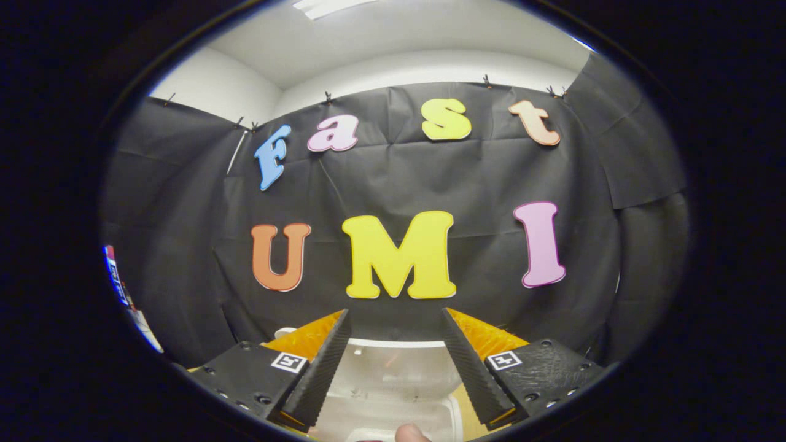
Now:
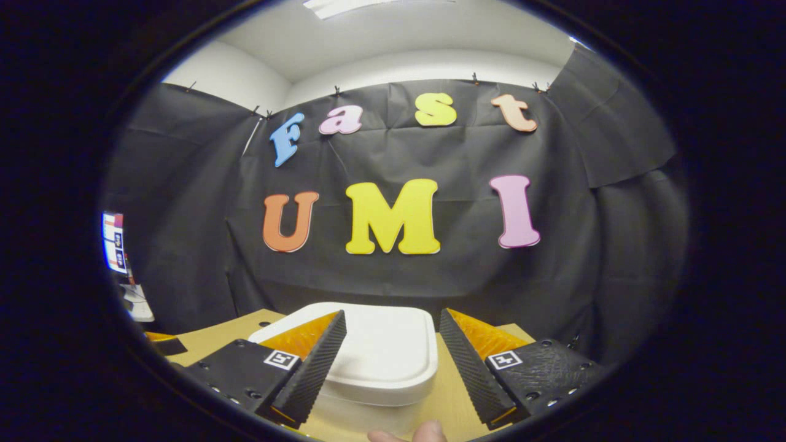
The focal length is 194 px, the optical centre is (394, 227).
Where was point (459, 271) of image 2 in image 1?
[477, 315]
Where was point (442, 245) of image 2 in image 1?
[458, 288]
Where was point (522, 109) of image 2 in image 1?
[542, 118]
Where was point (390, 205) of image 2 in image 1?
[397, 243]
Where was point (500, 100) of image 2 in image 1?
[518, 107]
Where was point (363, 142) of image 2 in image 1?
[359, 161]
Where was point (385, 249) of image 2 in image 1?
[393, 294]
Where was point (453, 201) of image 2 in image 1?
[471, 236]
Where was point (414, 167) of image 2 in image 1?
[423, 194]
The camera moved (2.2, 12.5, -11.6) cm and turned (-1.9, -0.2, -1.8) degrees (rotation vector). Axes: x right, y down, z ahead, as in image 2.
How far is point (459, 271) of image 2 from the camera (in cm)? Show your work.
Same point in image 1: (477, 315)
Lens distortion: too large to triangulate
Estimated depth: about 62.3 cm
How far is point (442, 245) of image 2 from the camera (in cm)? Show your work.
Same point in image 1: (458, 288)
Lens distortion: too large to triangulate
Estimated depth: about 65.2 cm
